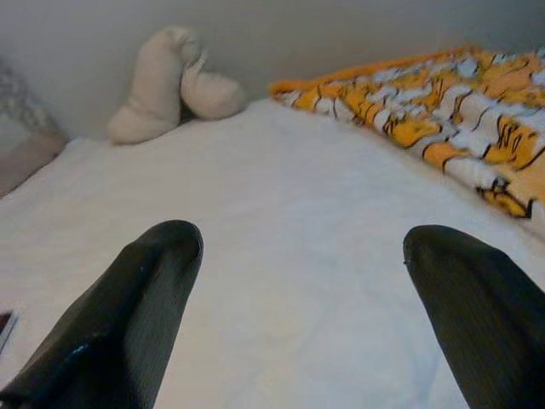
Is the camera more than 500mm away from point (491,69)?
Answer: yes
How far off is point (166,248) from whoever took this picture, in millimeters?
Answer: That's 81mm.
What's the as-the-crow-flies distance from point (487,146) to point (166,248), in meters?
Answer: roughly 0.612m
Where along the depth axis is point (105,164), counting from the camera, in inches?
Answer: Roughly 38.9in from the viewpoint.
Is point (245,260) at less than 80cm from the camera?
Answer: yes
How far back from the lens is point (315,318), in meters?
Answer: The camera is 0.378m from point (315,318).
